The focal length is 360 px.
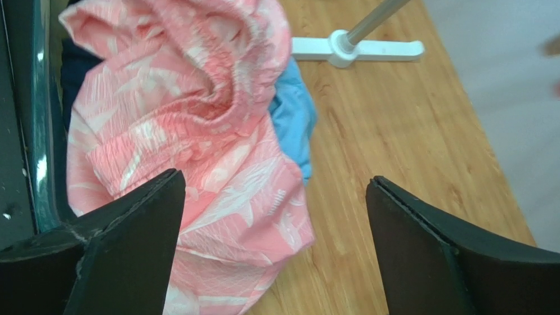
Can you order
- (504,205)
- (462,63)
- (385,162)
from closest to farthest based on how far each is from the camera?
(385,162)
(504,205)
(462,63)

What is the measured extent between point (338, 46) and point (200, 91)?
322mm

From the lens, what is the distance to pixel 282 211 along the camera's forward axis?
33.8cm

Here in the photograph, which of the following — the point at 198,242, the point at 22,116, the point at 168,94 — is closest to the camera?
the point at 198,242

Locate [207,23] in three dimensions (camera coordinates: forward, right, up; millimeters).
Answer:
(307, -62, 115)

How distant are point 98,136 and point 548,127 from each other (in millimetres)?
693

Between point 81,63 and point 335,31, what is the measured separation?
1.260 feet

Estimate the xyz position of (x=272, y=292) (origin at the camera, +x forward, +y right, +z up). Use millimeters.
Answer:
(439, -9, -161)

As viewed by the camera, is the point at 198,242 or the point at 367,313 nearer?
the point at 198,242

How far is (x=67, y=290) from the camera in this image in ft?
0.224

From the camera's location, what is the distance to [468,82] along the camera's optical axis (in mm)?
722

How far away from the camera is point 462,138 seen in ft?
2.229

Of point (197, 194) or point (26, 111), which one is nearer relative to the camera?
point (197, 194)

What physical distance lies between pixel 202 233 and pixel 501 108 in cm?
63.2

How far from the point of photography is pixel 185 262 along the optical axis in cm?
30.3

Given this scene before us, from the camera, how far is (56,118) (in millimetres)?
341

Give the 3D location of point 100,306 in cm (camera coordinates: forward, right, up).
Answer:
(8.0, -3.9, -3.3)

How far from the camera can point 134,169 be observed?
31.0 centimetres

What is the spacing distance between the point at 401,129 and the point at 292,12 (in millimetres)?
270

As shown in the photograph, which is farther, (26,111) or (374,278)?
(374,278)

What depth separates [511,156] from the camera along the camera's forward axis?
2.229 ft

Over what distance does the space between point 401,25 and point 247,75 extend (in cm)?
49.8

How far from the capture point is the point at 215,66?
0.306 metres
